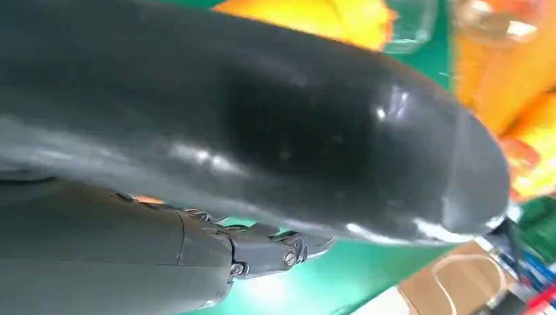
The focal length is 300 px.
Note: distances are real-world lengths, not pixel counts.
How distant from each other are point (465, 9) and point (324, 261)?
1.234ft

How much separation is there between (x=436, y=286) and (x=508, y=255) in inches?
9.26

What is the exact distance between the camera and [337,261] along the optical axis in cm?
49.5

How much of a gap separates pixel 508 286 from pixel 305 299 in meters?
0.464

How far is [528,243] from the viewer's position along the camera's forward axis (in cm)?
220.9

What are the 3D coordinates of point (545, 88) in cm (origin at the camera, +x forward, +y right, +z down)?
(38.3, 34.5, -9.0)

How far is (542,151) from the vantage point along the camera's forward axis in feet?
1.174

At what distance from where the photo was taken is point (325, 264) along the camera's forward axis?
1.587 ft

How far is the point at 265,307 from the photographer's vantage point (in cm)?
51.3

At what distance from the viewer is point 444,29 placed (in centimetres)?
25.8

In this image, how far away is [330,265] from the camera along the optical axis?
49.5 cm

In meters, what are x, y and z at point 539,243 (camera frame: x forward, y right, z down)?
(2.176, 1.921, 0.630)

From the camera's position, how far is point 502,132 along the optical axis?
1.333 ft

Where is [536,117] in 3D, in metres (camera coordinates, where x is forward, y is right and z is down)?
(0.379, 0.331, -0.052)

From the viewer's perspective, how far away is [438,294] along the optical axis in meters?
0.679
